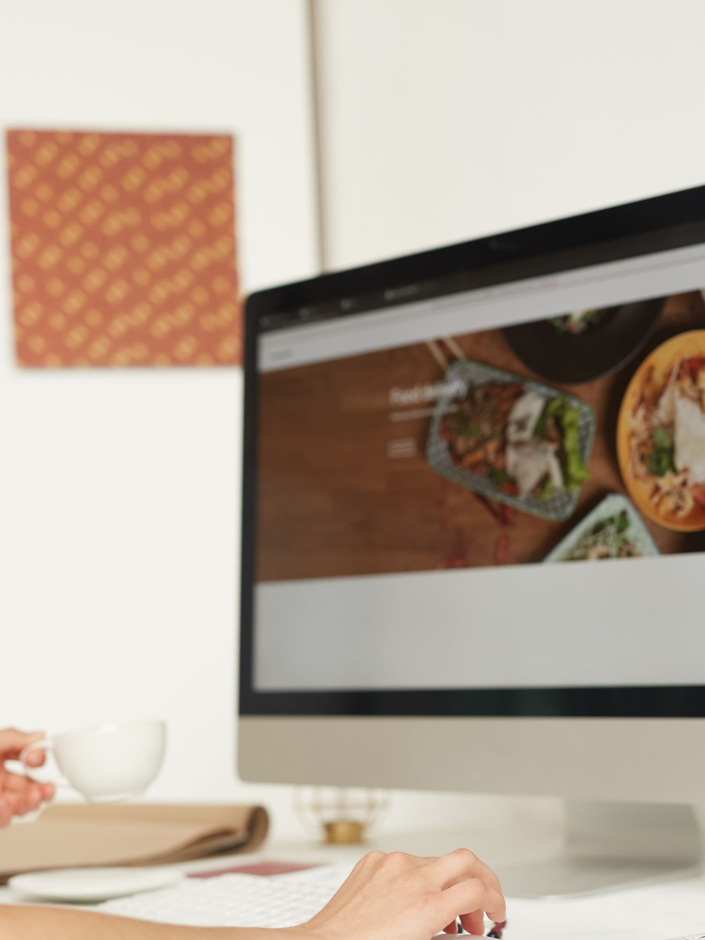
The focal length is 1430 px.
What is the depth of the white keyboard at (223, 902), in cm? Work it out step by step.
Edge pixels: (95, 909), (333, 896)
True size ~ 17.8 cm
Size in the image = sqrt((333 - 95)**2 + (909 - 896)**2) = 238 px
Distance from the camera = focal length * true size / size in the image = 1430 * 17.8 / 238 = 106.9 cm
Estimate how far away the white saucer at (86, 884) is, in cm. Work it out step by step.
Edge pixels: (8, 885), (181, 879)
True size ~ 14.5 cm
Size in the image = sqrt((181 - 8)**2 + (885 - 879)**2) = 173 px
Distance from the camera = focal length * true size / size in the image = 1430 * 14.5 / 173 = 119.9 cm
